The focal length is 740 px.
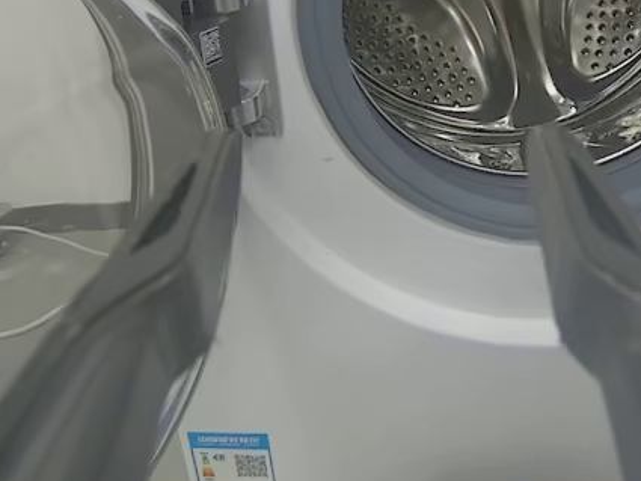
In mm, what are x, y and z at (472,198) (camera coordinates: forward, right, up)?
(534, 110, 30)

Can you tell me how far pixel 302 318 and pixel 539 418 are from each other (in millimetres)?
207

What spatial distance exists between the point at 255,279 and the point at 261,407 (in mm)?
126

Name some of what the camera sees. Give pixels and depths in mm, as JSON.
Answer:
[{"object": "washing machine", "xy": [521, 367], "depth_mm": 580}]

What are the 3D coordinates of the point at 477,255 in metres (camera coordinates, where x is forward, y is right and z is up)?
(0.553, 0.117, -0.011)

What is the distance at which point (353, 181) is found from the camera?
53.5 centimetres

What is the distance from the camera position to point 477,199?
1.752ft

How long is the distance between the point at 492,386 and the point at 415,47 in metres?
0.428

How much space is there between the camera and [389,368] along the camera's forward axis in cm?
59.6

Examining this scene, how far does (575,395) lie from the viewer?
1.933 feet

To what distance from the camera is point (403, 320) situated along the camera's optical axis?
569 millimetres

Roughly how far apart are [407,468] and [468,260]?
0.202 meters

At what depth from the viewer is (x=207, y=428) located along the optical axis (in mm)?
655

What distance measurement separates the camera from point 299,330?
0.587 m

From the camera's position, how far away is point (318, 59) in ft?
1.607
